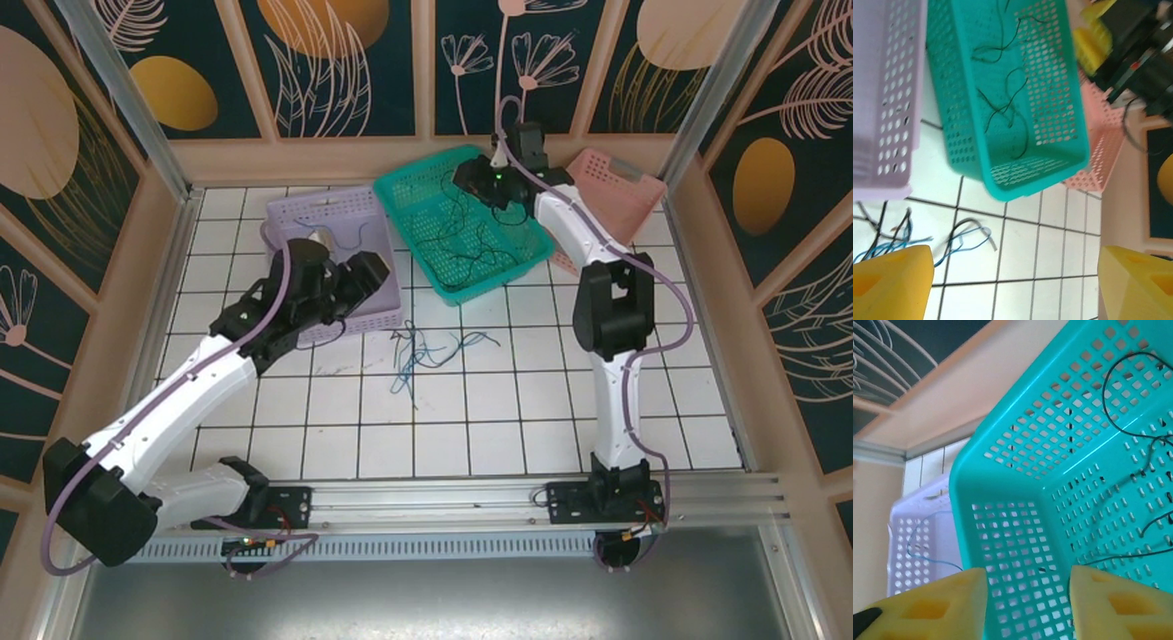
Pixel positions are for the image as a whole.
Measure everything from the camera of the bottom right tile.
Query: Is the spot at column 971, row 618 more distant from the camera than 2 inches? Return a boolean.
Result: True
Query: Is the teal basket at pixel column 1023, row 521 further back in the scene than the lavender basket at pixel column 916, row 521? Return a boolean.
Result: False
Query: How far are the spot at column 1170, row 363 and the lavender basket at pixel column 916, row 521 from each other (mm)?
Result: Roughly 441 millimetres in a straight line.
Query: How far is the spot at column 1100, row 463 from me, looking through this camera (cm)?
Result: It's roughly 26 centimetres from the lens.
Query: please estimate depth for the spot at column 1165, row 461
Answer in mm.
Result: Around 219 millimetres.
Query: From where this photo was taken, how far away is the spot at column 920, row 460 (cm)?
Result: I'd say 61 centimetres.
